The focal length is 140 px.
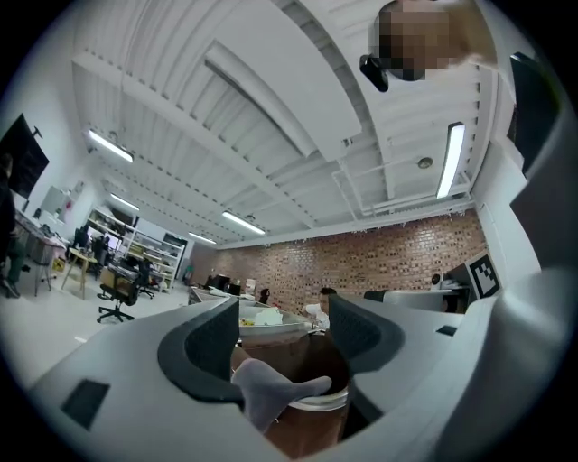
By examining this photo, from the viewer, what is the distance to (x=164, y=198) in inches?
128.07

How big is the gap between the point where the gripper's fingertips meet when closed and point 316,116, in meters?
1.40

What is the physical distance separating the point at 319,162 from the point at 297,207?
1.22 metres

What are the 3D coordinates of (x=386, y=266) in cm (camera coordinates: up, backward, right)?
(-67.8, -203.6, 175.7)

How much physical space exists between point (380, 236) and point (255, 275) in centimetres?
337.6

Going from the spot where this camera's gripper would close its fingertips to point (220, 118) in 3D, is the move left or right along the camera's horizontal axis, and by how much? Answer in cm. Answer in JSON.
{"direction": "left", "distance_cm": 84.8}

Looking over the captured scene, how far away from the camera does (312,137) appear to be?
3.942 feet

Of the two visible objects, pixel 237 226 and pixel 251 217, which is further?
pixel 237 226

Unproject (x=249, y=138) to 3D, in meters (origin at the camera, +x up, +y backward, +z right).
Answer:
(1.221, -1.615, -0.507)

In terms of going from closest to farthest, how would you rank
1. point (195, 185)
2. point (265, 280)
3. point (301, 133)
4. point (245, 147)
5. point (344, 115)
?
point (344, 115) → point (301, 133) → point (245, 147) → point (195, 185) → point (265, 280)

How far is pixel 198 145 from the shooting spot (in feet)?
5.64

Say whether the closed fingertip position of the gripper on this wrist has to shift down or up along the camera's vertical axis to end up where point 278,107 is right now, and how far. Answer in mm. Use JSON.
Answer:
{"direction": "up", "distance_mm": 1152}

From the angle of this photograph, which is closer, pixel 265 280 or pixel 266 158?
pixel 266 158

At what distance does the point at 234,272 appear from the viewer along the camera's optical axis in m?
4.53

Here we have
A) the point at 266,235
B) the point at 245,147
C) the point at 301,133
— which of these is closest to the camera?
the point at 301,133

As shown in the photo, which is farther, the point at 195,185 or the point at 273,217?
the point at 273,217

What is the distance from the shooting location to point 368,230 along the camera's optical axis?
8.223 ft

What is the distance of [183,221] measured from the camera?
4643 mm

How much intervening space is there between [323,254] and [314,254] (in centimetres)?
22.1

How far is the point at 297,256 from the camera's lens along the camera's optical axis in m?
3.26

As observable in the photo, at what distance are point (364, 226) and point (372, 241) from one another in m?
0.36

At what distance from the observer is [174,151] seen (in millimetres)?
1785

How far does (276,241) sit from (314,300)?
196.1 cm

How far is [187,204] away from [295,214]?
3.24 m

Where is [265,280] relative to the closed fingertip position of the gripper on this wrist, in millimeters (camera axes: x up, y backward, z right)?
(-1362, -3425, -608)

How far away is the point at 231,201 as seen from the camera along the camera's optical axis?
10.329 ft

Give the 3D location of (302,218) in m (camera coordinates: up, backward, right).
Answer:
(0.220, -3.110, 0.365)
